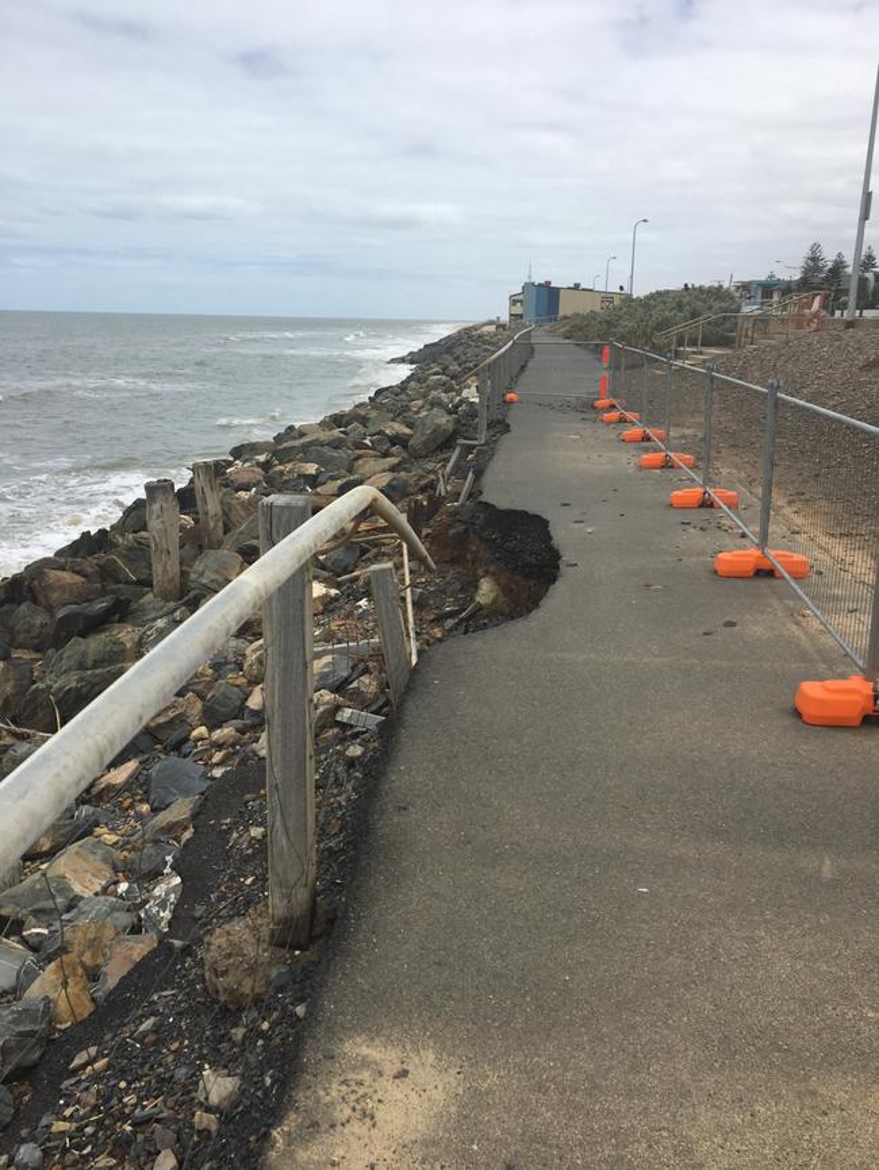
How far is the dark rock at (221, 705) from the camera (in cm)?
657.4
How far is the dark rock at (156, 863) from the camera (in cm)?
480.1
